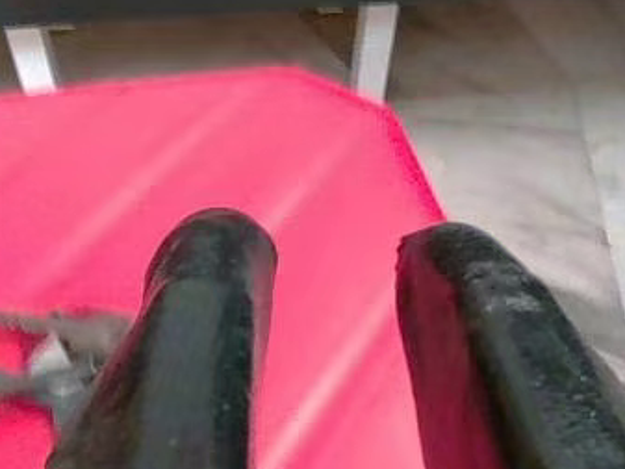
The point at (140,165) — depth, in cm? 30.4 cm
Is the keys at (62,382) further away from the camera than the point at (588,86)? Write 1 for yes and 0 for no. 0
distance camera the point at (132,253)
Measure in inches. 10.4 in
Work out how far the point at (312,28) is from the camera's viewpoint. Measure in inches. 44.9 in
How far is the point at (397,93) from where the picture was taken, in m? 1.048 m
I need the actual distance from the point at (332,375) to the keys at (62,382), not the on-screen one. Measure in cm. 7.7 cm
